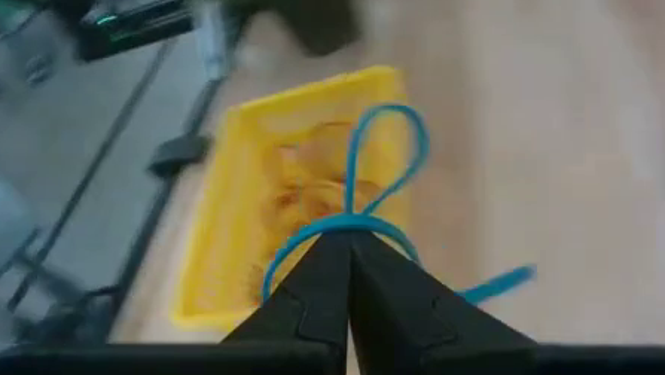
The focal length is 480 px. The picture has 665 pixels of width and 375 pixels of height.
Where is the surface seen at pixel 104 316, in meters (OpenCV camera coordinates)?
(-0.157, 0.088, 0.326)

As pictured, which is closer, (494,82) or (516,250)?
(516,250)

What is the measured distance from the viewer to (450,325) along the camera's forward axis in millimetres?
66

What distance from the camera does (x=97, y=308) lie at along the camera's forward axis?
325 mm

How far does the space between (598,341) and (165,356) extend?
0.22m

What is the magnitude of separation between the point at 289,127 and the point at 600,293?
7.76 inches

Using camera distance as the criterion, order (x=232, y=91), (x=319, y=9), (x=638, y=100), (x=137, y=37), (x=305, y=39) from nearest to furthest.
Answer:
(x=638, y=100) → (x=319, y=9) → (x=305, y=39) → (x=232, y=91) → (x=137, y=37)

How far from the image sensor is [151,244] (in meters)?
0.35

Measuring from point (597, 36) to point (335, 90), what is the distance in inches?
6.77

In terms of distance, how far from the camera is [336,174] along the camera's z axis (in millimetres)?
319

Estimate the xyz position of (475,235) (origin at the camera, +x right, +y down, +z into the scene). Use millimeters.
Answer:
(74, 25, 261)

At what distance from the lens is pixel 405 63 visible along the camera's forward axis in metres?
0.37

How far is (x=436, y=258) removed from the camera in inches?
10.30

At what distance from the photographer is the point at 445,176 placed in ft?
0.96

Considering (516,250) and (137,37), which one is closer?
(516,250)

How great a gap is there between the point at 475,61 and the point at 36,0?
20.50 inches

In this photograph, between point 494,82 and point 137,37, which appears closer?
point 494,82

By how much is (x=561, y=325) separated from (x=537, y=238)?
44 mm

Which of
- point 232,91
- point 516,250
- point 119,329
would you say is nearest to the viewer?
point 516,250

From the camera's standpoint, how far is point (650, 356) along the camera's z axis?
3.8 cm

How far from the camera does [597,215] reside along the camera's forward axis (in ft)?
0.80

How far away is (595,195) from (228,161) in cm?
20.2

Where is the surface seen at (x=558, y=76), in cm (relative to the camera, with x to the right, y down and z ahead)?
(14.0, -6.9, 30.5)
